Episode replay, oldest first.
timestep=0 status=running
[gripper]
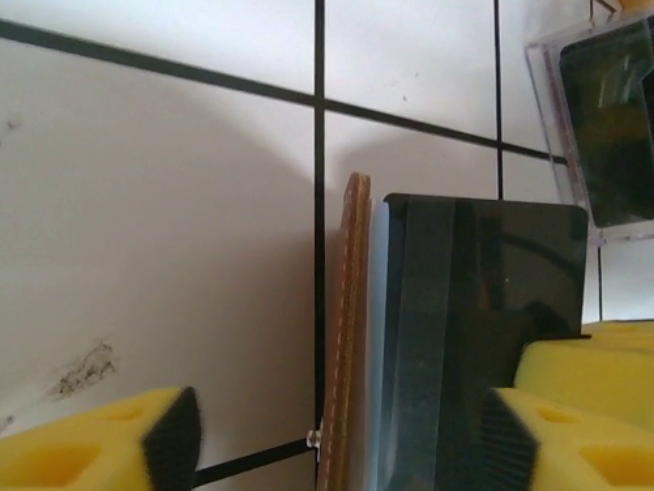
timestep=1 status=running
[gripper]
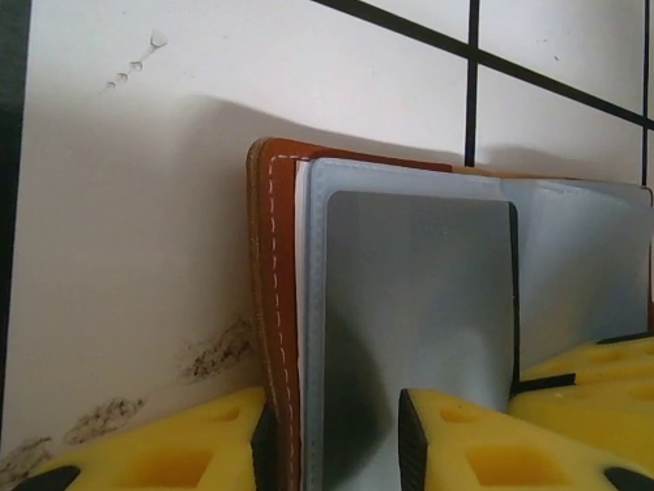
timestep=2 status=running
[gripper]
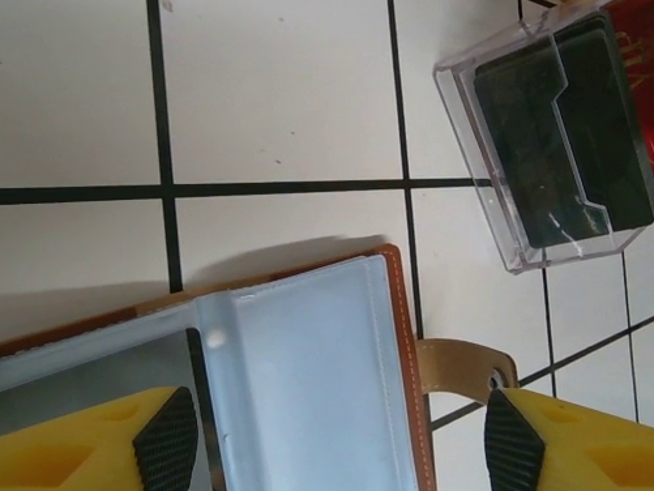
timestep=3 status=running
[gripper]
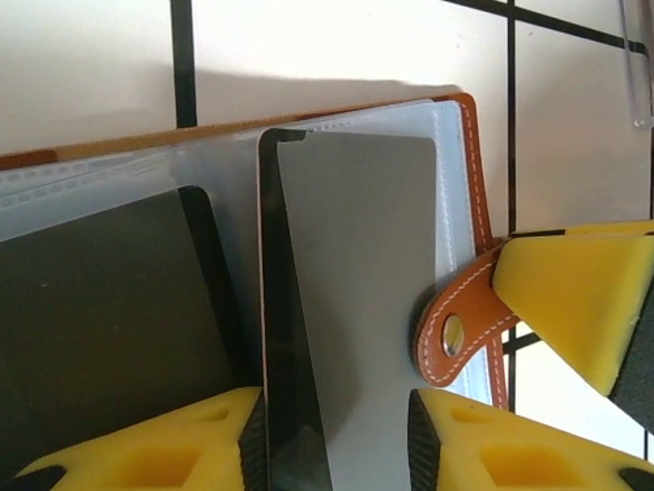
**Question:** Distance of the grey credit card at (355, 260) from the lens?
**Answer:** About 108 millimeters.

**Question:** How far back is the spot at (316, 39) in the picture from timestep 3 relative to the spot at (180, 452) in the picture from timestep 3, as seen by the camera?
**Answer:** About 36 millimeters.

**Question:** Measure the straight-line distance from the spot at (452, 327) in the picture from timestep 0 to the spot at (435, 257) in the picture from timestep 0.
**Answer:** About 19 millimeters.

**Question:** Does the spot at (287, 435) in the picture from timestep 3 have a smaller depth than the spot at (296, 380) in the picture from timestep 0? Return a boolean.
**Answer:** True

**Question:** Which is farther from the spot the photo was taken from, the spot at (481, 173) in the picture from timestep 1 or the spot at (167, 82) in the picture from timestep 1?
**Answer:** The spot at (481, 173) in the picture from timestep 1.

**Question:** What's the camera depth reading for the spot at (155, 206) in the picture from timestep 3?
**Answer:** About 84 millimeters.

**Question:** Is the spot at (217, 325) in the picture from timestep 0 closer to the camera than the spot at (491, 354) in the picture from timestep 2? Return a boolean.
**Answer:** True

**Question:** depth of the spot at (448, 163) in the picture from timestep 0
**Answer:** About 195 millimeters.

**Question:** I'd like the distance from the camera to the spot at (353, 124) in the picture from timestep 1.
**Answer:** About 108 millimeters.

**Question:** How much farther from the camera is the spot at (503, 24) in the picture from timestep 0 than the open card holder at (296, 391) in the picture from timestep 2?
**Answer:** 62 millimeters.

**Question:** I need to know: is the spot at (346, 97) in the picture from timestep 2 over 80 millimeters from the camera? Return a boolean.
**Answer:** True

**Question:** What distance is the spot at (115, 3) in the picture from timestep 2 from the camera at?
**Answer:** About 139 millimeters.

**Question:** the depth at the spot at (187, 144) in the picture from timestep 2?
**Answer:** About 152 millimeters.

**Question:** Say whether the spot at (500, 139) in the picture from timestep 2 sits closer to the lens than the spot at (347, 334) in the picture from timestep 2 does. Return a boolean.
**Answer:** False

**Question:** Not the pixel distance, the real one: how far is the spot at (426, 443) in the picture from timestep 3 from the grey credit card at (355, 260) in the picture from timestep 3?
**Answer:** About 39 millimeters.

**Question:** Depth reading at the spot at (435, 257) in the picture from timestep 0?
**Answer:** About 139 millimeters.

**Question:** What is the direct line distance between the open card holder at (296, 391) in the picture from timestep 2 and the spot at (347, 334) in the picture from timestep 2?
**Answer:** About 25 millimeters.

